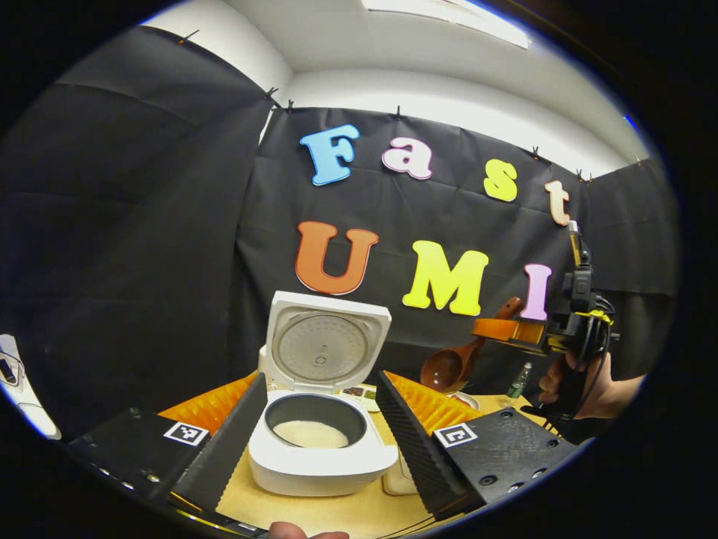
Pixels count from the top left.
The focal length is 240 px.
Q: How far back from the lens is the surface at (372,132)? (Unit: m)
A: The depth is 0.926 m.
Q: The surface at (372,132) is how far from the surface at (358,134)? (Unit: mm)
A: Approximately 66 mm.
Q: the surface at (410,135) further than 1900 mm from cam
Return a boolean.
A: false
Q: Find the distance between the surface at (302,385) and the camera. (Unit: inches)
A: Close to 18.3 in.
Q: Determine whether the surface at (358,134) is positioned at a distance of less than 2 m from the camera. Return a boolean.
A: true
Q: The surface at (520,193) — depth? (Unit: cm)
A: 88.3 cm or so.
